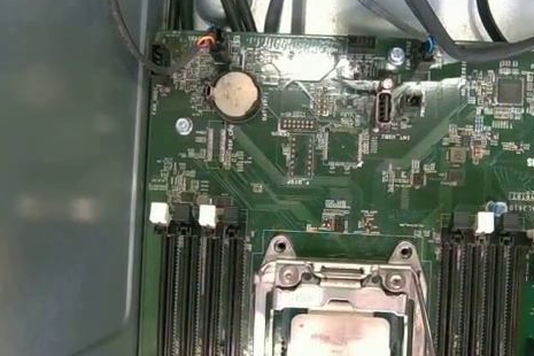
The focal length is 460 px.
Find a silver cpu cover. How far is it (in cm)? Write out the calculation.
Position in the image: (339, 309)
Edge pixels: (254, 331), (425, 336)
Size in the image = √((425 − 254)² + (336 − 331)²) = 171 px
True size ≈ 7.5 cm
Depth = focal length × true size / size in the image = 460 × 7.5 / 171 = 20.2 cm
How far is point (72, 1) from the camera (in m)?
0.146
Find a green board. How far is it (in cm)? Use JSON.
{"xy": [309, 171], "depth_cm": 20.5}
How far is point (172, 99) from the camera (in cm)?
20.6
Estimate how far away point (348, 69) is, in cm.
20.5
